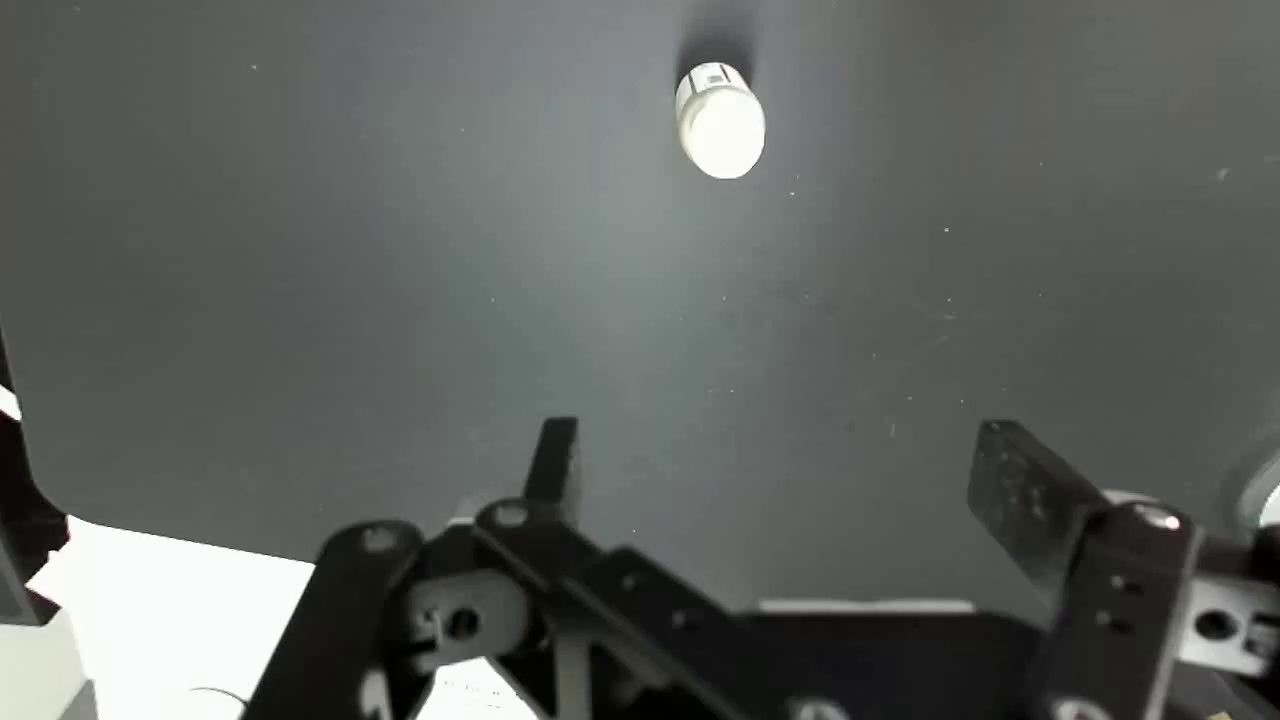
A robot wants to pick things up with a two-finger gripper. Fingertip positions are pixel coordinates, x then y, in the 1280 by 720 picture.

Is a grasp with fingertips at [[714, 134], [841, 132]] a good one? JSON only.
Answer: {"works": false, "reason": "finger_hits_object"}

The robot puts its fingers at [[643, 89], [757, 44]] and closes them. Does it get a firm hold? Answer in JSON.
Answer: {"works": false, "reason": "slips"}

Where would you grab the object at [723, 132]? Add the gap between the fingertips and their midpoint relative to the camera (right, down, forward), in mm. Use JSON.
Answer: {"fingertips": [[664, 145], [774, 100]], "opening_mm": 68, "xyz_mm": [44, -141, 429]}

